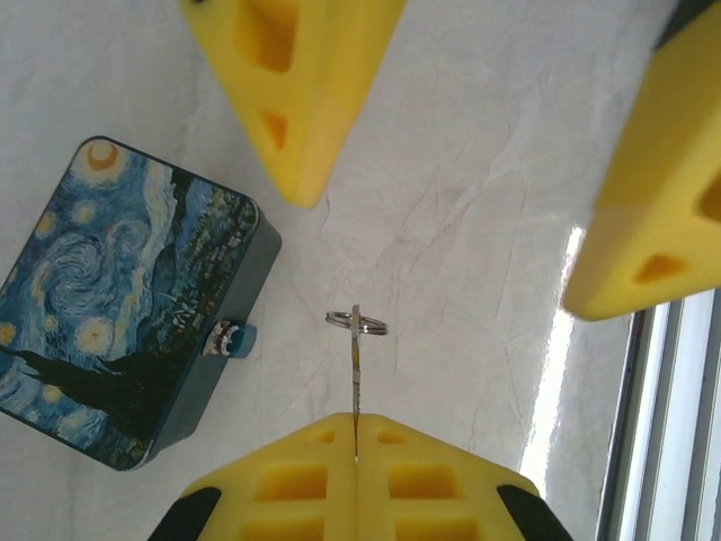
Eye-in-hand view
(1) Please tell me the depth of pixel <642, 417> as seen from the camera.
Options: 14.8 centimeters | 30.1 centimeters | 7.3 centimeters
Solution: 30.1 centimeters
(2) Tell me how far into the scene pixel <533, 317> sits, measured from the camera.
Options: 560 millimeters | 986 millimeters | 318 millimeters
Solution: 318 millimeters
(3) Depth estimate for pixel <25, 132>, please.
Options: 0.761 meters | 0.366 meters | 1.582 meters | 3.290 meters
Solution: 0.366 meters
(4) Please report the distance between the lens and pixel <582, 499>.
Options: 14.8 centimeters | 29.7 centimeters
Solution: 29.7 centimeters
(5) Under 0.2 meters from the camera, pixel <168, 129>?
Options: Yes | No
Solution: No
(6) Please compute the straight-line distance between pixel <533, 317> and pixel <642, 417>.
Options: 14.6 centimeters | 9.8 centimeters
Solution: 9.8 centimeters
